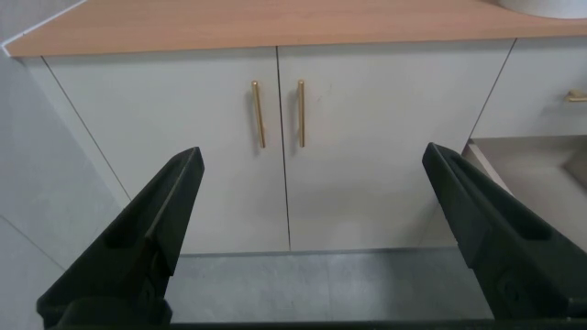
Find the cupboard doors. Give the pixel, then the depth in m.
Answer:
(275, 137), 0.621 m

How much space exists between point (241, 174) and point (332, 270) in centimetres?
50.7

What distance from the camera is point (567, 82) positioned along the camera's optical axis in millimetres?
542

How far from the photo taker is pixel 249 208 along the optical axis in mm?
785

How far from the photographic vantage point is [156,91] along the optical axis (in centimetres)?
54.1

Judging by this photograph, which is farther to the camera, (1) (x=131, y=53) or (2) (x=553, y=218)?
(2) (x=553, y=218)

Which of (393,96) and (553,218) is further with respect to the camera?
(553,218)

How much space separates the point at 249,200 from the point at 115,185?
32.3 centimetres

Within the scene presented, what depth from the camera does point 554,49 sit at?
49.5 cm

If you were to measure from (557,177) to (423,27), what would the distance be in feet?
1.99

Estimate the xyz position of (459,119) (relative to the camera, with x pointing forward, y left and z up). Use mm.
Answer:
(593, -341, 101)

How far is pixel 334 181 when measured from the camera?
71.7cm

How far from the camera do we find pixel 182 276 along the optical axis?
98.2 cm

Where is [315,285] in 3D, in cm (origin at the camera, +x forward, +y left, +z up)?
(95.8, -8.0, -37.5)

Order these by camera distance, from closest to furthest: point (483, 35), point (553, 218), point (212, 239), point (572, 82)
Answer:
point (483, 35), point (572, 82), point (553, 218), point (212, 239)

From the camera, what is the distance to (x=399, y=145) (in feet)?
2.10

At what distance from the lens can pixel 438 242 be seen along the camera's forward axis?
0.92 m

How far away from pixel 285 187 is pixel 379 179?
22.7 centimetres
